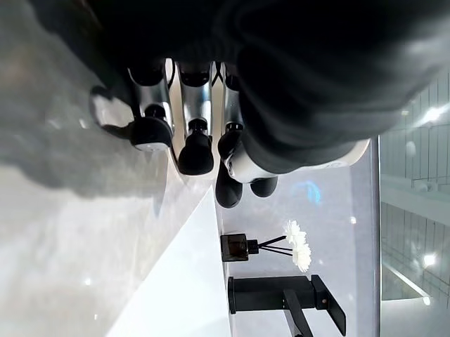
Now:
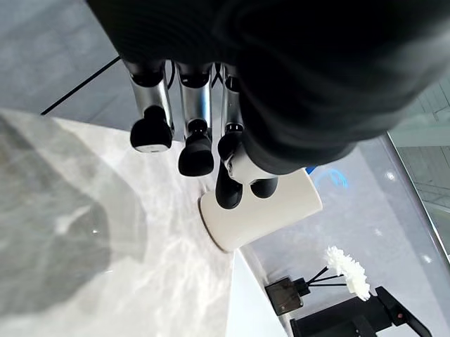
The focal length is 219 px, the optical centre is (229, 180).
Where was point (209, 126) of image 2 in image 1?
on the gripper
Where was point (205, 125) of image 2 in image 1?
on the gripper
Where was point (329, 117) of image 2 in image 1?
on the gripper
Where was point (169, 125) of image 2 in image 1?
on the gripper
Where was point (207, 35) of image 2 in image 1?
on the gripper
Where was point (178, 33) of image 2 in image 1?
on the gripper
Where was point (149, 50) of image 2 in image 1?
on the gripper
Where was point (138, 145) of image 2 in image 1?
on the gripper
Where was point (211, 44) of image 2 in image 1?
on the gripper
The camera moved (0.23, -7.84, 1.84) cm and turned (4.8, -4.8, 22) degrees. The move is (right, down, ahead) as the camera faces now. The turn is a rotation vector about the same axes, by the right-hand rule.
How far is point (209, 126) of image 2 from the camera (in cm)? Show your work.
In image 1: it moves with the camera, so can't triangulate
Depth by eye ≈ 15.3 cm
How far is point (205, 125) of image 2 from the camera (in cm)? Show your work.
In image 1: it moves with the camera, so can't triangulate
Depth by eye ≈ 15.1 cm
